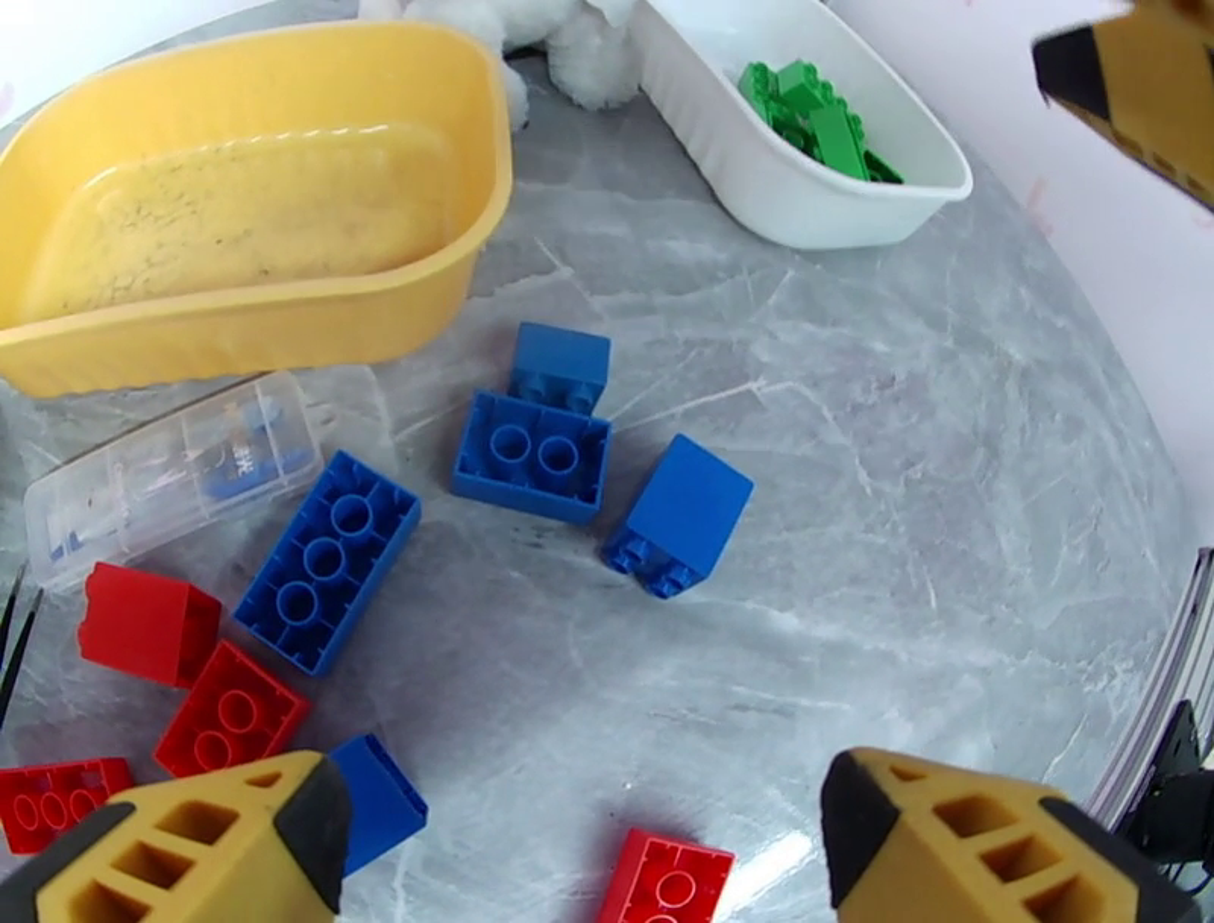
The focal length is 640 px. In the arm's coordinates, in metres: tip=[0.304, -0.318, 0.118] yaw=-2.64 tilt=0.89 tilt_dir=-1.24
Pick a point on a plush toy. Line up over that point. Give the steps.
Plush toy: at (583, 34)
Where the gripper would land: (520, 755)
Gap right in the picture ≈ 0.006 m
Gap up in the picture ≈ 0.317 m
Picture right, in the arm's axes = (cos(yaw), sin(yaw)) = (cos(-2.64), sin(-2.64)) = (-0.877, -0.481)
Picture up, in the arm's axes = (-sin(yaw), cos(yaw)) = (0.481, -0.877)
Move = gap right × picture right + gap up × picture up = 0.006 × (-0.877, -0.481) + 0.317 × (0.481, -0.877) = (0.147, -0.281) m
New position = tip + move = (0.304, -0.318) + (0.147, -0.281) = (0.451, -0.599) m
Length of the move = √(0.147² + (-0.281)²) = 0.317 m
Lined up before moving (within 0.02 m)? 0.317 ≥ 0.02, so no
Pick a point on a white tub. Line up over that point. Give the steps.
White tub: at (685, 55)
Where the gripper would land: (520, 755)
Gap right in the picture ≈ 0.055 m
Gap up in the picture ≈ 0.296 m
Picture right, in the arm's axes = (cos(yaw), sin(yaw)) = (cos(-2.64), sin(-2.64)) = (-0.877, -0.481)
Picture up, in the arm's axes = (-sin(yaw), cos(yaw)) = (0.481, -0.877)
Move = gap right × picture right + gap up × picture up = 0.055 × (-0.877, -0.481) + 0.296 × (0.481, -0.877) = (0.094, -0.286) m
New position = tip + move = (0.304, -0.318) + (0.094, -0.286) = (0.398, -0.604) m
Length of the move = √(0.094² + (-0.286)²) = 0.301 m
Lined up before moving (within 0.02 m)? 0.301 ≥ 0.02, so no
